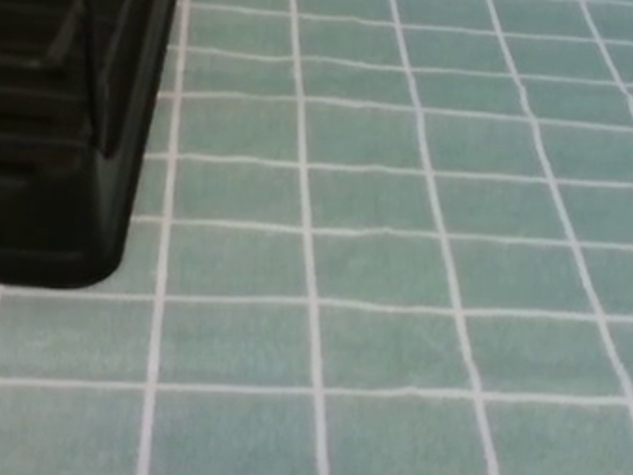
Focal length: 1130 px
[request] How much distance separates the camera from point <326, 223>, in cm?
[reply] 37.4 centimetres
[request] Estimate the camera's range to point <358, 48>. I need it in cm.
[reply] 46.0 centimetres
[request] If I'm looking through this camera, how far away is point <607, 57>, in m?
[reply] 0.478 metres
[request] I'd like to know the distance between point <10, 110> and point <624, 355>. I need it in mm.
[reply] 205 millimetres
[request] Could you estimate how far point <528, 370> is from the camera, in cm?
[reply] 33.2 centimetres
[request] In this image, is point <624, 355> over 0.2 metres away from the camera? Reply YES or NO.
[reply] YES
